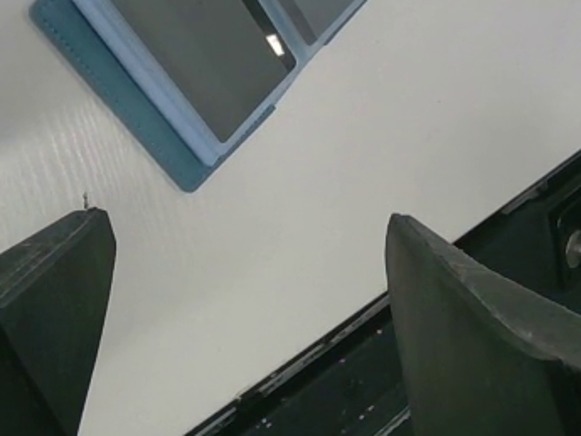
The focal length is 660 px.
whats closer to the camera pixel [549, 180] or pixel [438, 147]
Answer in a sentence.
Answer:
When pixel [549, 180] and pixel [438, 147] are compared by distance to the camera, the closer is pixel [438, 147].
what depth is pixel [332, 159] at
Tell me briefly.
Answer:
The image puts pixel [332, 159] at a depth of 33.8 centimetres.
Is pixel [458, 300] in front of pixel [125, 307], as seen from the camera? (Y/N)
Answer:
Y
